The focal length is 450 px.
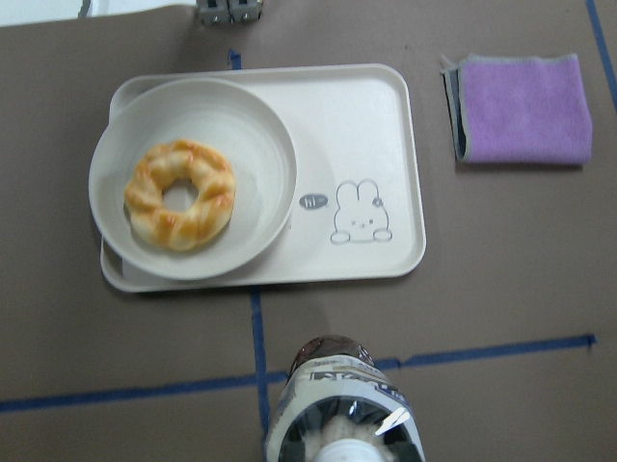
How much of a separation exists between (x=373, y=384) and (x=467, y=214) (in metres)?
0.265

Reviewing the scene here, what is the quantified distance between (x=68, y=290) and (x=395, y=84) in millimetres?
388

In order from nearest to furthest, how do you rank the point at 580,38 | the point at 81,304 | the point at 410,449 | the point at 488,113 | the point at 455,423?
1. the point at 410,449
2. the point at 455,423
3. the point at 81,304
4. the point at 488,113
5. the point at 580,38

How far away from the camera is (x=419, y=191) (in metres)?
0.436

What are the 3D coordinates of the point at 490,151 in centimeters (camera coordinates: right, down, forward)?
(17.6, -7.6, 43.6)

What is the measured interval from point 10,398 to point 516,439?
45.4 centimetres

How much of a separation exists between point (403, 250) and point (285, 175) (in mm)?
136

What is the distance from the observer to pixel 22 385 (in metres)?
0.405

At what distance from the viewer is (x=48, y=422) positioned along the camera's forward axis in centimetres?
39.7

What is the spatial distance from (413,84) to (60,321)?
42.6 centimetres

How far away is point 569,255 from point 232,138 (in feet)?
1.152

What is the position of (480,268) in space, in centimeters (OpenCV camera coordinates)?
(16.4, 3.7, 42.9)

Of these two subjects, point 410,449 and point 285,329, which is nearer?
point 410,449

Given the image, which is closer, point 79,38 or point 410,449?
point 410,449

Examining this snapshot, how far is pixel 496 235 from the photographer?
1.431 ft

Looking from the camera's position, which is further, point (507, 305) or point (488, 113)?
point (488, 113)

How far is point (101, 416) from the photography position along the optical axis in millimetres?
398

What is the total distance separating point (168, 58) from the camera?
1.597 ft

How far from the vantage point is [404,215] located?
0.440m

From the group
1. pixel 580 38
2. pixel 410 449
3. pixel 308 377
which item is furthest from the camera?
pixel 580 38

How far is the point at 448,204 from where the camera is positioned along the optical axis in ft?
1.457

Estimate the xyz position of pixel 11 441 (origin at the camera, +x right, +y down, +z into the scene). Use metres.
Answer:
(-0.265, 0.189, 0.393)

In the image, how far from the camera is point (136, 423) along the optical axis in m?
0.396
